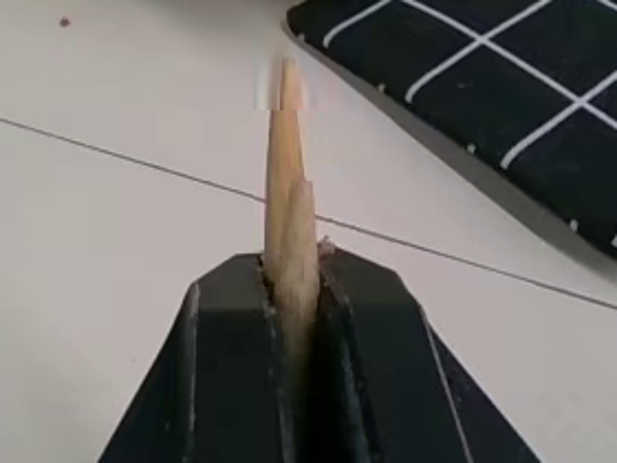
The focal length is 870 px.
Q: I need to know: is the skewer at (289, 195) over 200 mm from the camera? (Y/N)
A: N
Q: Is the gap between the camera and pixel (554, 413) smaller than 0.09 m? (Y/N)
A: N
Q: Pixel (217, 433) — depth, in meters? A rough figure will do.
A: around 0.06 m
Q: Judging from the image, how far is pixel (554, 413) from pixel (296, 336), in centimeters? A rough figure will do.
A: around 14 cm
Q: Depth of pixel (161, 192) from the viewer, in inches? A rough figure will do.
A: around 10 in
